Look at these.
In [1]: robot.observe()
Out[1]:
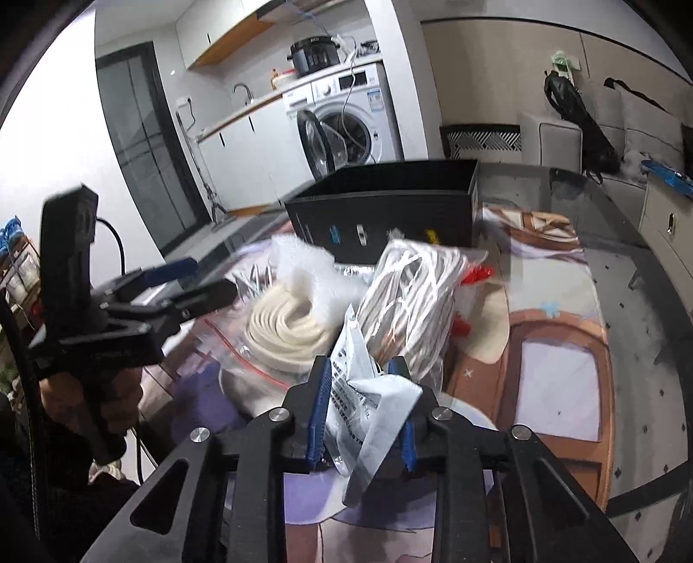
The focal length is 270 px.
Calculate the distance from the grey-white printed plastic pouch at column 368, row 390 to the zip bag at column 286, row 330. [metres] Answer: 0.085
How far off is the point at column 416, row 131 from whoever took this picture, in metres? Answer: 1.099
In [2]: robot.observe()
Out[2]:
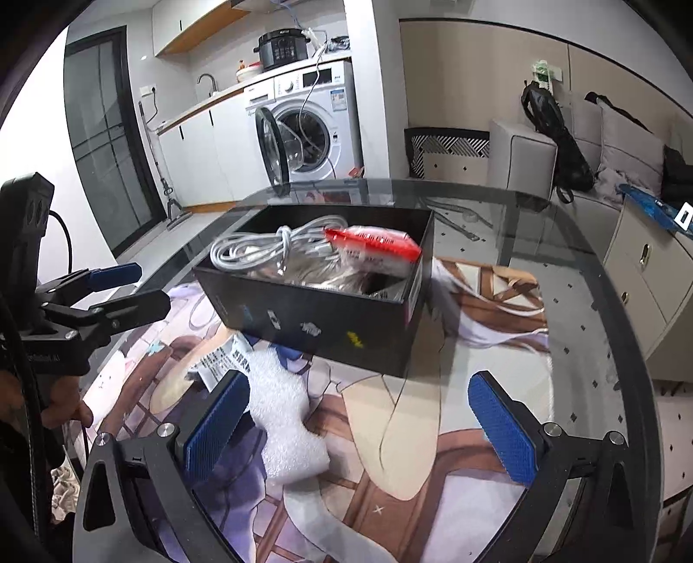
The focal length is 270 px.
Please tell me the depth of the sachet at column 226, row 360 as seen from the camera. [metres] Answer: 0.204
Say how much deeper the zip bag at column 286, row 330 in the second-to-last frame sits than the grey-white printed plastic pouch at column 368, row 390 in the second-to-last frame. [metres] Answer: 0.066
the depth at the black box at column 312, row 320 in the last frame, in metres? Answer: 0.173
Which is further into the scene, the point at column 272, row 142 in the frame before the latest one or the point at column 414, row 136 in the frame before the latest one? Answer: point at column 272, row 142 in the frame before the latest one
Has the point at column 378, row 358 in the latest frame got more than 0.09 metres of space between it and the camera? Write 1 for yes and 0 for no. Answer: 1
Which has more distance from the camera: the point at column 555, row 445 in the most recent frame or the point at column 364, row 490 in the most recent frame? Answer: point at column 364, row 490 in the most recent frame
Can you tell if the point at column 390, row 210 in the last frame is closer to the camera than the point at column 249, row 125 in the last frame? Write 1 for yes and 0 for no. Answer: 1
